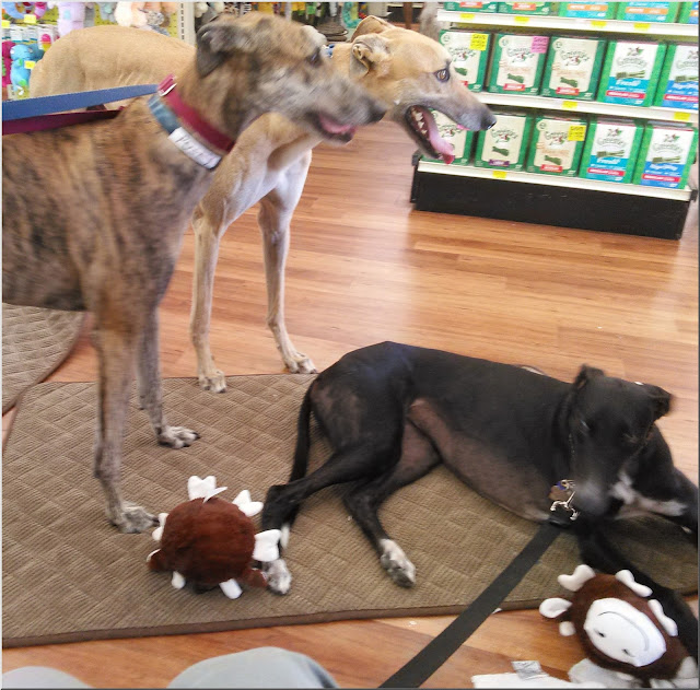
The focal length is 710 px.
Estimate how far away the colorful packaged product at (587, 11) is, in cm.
357.8
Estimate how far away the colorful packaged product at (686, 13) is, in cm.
342.8
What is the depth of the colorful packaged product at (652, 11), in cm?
346.7
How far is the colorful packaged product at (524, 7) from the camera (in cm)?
363.7
